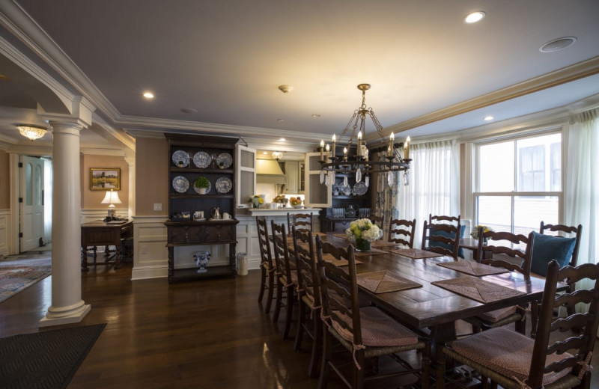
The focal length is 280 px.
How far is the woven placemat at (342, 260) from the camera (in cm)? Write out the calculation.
Opposite edges: (322, 254), (362, 263)
Actual size ≈ 37.8 cm
Size in the image = sqrt((362 - 322)^2 + (263 - 254)^2) = 41 px
Distance = focal length * actual size / size in the image = 280 * 37.8 / 41 = 258.1 cm
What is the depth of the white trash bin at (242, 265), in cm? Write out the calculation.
Opposite edges: (242, 252), (242, 276)
Actual size ≈ 41.0 cm
Size in the image = 276 - 252 = 24 px
Distance = focal length * actual size / size in the image = 280 * 41.0 / 24 = 478.3 cm
